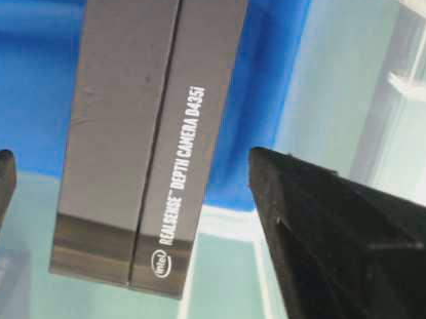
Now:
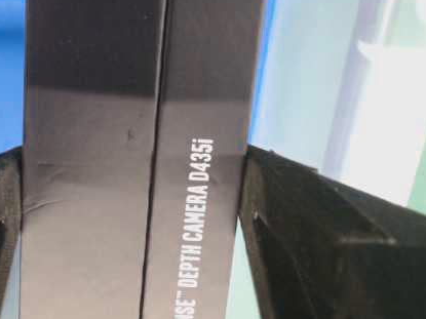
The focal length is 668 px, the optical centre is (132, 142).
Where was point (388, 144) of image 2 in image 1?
[412, 185]
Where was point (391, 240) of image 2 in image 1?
on the gripper
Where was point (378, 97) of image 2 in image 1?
[404, 135]
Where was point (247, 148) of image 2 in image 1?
moved
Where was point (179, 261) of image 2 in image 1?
moved
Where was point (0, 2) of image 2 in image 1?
[19, 5]
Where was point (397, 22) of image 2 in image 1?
out of view
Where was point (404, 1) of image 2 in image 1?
out of view
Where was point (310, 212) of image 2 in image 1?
on the gripper
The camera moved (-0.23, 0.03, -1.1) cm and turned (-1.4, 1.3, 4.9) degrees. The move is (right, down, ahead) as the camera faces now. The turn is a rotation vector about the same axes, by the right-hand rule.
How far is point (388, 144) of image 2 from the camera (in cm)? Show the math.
Match in image 1: (412, 185)
Lens distortion: small
With the camera's turn undone = (412, 185) rotated by (1.4, -1.3, -4.9) degrees = (396, 145)
Parallax in x = 396 − 388 = 8 px, too small to triangulate
Depth ≈ 19.3 cm
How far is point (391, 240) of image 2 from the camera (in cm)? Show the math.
Match in image 1: it moves with the camera, so can't triangulate
Depth ≈ 9.6 cm
